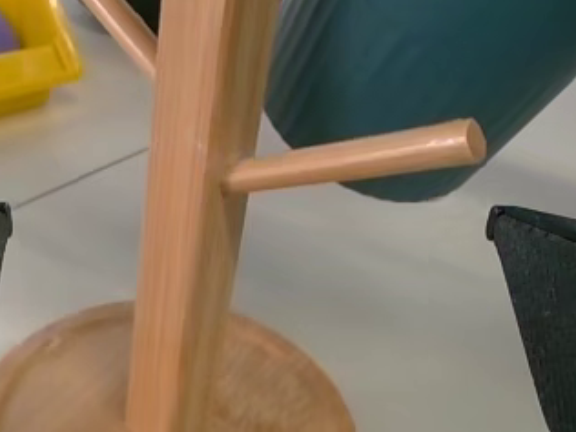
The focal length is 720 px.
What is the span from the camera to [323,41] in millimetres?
184

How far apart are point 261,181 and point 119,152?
0.865 feet

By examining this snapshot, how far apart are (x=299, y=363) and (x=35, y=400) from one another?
98mm

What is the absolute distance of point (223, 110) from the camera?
6.66 inches

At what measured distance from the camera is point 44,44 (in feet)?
1.506

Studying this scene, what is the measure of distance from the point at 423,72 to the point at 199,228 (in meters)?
0.067

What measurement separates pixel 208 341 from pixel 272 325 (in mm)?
91

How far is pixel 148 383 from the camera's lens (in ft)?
0.736

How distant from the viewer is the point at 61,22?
0.455 m

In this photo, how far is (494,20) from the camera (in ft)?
0.527

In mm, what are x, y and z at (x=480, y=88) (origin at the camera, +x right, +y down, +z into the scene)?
(45, -30, 175)

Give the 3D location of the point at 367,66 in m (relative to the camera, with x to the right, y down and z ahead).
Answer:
(0.019, -0.037, 0.178)

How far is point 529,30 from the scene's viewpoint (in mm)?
162

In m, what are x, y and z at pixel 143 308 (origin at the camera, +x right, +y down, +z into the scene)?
(-0.043, 0.027, 0.210)

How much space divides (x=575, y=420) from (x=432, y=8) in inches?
3.98

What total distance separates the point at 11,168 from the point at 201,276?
0.778 feet

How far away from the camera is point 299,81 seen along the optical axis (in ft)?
0.642

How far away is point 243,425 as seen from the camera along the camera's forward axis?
0.252 metres
